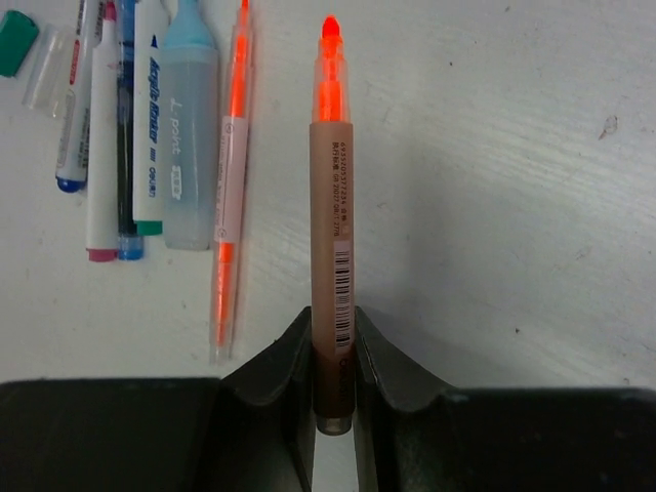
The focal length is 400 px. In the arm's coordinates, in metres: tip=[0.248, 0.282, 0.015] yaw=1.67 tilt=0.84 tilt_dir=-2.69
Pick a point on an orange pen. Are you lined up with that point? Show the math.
Orange pen: pixel (236, 118)
Going straight down, the gripper lands at: (336, 298)
Offset right in the image ≈ -0.037 m
Offset up in the image ≈ 0.068 m
Image right, in the arm's axes = (cos(yaw), sin(yaw)) = (cos(1.67), sin(1.67)) = (-0.099, 0.995)
Image up, in the arm's axes = (-sin(yaw), cos(yaw)) = (-0.995, -0.099)
Move = offset right × image right + offset up × image up = -0.037 × (-0.099, 0.995) + 0.068 × (-0.995, -0.099) = (-0.064, -0.044) m
Target = tip + move = (0.248, 0.282) + (-0.064, -0.044) = (0.184, 0.238) m
Length of the move = √((-0.064)² + (-0.044)²) = 0.078 m
Lined up (within 0.02 m)? 0.078 ≥ 0.02, so no
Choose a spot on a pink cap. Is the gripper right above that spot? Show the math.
Pink cap: pixel (96, 255)
Going straight down, the gripper lands at: (336, 298)
Offset right in the image ≈ -0.112 m
Offset up in the image ≈ 0.012 m
Image right, in the arm's axes = (cos(yaw), sin(yaw)) = (cos(1.67), sin(1.67)) = (-0.099, 0.995)
Image up, in the arm's axes = (-sin(yaw), cos(yaw)) = (-0.995, -0.099)
Move = offset right × image right + offset up × image up = -0.112 × (-0.099, 0.995) + 0.012 × (-0.995, -0.099) = (-0.001, -0.113) m
Target = tip + move = (0.248, 0.282) + (-0.001, -0.113) = (0.247, 0.169) m
Length of the move = √((-0.001)² + (-0.113)²) = 0.113 m
Lined up (within 0.02 m)? 0.113 ≥ 0.02, so no
